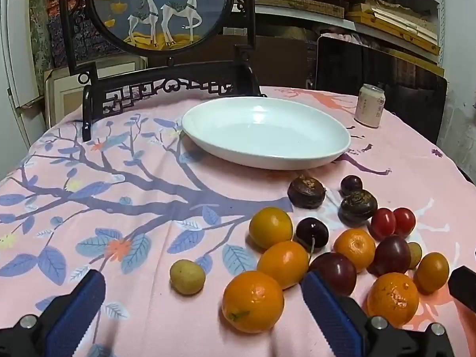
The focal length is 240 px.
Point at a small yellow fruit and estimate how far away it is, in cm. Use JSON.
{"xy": [186, 274], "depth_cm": 16.5}
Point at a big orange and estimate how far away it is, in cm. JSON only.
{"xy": [252, 297], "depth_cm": 13.2}
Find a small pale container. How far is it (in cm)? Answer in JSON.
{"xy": [371, 102], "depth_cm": 40.2}
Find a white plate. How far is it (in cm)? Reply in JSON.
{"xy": [267, 133], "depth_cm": 37.1}
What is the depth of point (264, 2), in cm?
86.3
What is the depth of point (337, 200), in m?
0.247
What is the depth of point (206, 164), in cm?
30.9
